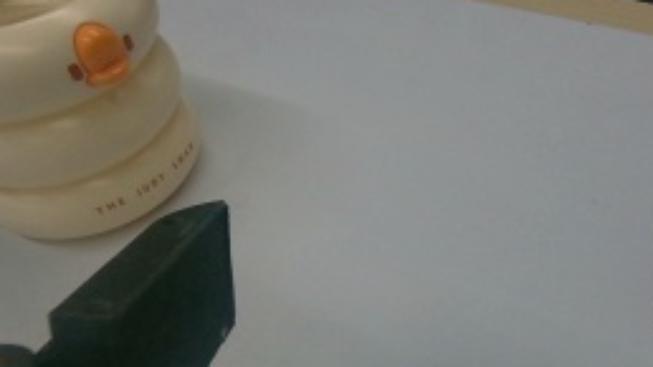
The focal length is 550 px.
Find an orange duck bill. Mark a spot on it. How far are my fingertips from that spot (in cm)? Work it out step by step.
Where the fingertips would meet: at (437, 228), depth: about 11.2 cm
Orange duck bill: at (99, 54), depth: about 19.3 cm
Ahead = object depth - fingertip depth = 19.3 - 11.2 = 8.1 cm
Right of the fingertips: about -11.2 cm
Down from the fingertips: about -5.7 cm
Straight-line distance = sqrt(ahead^2 + right^2 + down^2) = sqrt(8.1^2 + (-11.2)^2 + (-5.7)^2) = 15.0 cm
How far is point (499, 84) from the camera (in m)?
0.322
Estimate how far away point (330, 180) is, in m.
0.269
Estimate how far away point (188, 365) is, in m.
0.079
